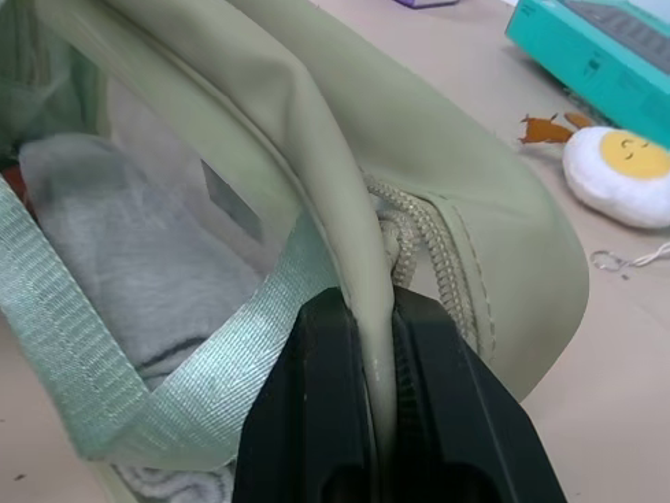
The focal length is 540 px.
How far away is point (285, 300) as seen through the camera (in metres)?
0.109

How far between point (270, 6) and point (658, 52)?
50.4cm

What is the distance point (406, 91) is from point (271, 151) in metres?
0.036

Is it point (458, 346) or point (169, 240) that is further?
point (169, 240)

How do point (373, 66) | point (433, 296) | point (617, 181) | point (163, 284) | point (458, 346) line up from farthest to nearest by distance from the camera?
point (617, 181), point (163, 284), point (373, 66), point (433, 296), point (458, 346)

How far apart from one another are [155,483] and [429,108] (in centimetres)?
14.7

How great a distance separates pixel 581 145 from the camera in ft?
1.264

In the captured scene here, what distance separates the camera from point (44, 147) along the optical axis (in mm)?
185

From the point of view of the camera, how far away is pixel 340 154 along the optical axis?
9.5cm

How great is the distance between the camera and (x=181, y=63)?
11.1 cm

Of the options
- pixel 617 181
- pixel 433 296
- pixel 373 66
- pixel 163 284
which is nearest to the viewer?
pixel 433 296

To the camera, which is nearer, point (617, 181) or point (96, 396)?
point (96, 396)

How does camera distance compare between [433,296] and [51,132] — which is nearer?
[433,296]

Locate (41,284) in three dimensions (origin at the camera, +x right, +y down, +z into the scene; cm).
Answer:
(-8.1, 0.9, 14.7)

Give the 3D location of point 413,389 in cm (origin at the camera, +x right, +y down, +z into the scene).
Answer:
(0.9, 1.7, 6.8)

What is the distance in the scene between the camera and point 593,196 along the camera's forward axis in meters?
0.372

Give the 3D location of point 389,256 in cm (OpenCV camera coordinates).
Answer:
(0.9, 0.1, 9.6)

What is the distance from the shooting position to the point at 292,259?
0.106 metres

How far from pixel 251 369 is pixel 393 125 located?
0.060 meters

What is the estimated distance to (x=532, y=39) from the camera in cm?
54.8

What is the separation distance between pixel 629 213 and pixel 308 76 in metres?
0.329

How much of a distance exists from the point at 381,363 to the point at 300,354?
0.50 inches

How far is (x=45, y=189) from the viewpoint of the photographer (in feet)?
0.581
